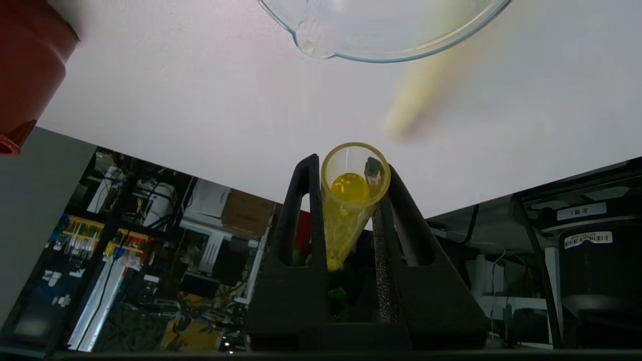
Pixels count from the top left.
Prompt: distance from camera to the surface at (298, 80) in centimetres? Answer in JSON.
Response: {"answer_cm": 22.0}

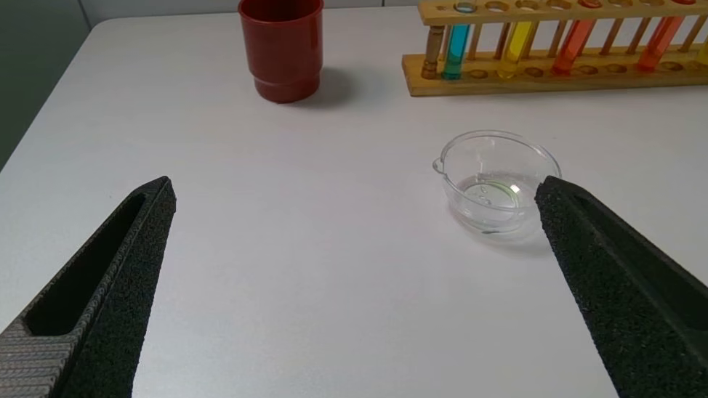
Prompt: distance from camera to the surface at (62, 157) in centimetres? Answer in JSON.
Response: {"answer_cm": 41.7}

